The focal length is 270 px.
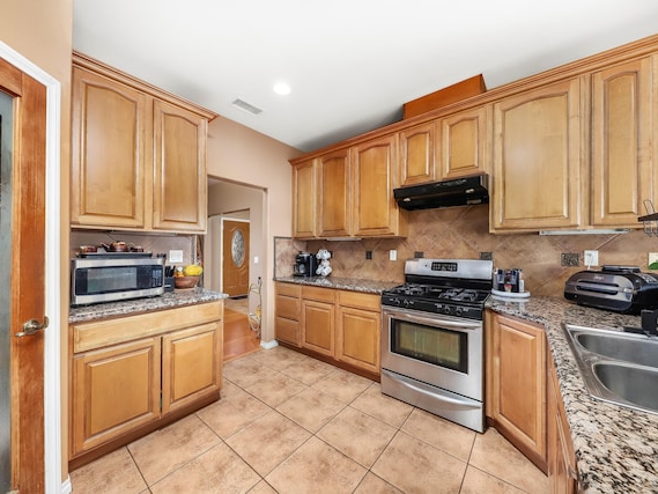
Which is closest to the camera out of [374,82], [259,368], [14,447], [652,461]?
[652,461]

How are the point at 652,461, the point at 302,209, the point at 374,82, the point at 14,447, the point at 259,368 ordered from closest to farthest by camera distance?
1. the point at 652,461
2. the point at 14,447
3. the point at 374,82
4. the point at 259,368
5. the point at 302,209

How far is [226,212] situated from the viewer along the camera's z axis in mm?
4803

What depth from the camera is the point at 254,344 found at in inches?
135

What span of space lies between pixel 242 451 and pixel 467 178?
96.5 inches

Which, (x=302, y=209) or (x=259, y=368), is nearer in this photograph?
(x=259, y=368)

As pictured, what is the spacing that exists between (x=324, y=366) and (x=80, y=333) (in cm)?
208

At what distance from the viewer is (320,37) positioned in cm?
172

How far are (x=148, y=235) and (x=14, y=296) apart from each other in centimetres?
125

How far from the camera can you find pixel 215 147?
2.67 metres

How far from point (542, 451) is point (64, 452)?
2535mm

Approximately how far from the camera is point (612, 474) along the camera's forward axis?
469 millimetres

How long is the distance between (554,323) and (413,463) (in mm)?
1116

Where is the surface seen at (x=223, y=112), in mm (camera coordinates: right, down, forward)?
(-1070, -1354, 2649)

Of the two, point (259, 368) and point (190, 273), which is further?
point (259, 368)

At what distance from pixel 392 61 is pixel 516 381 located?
2307 millimetres

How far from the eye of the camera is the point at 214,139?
265cm

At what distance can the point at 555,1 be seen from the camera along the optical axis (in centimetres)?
149

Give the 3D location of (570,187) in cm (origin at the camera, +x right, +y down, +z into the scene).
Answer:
(161, -39, 185)

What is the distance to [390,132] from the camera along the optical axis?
2.65 meters

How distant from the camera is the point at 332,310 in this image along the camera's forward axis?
279cm

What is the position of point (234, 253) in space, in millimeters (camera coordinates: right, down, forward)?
(-2320, 169, 6381)
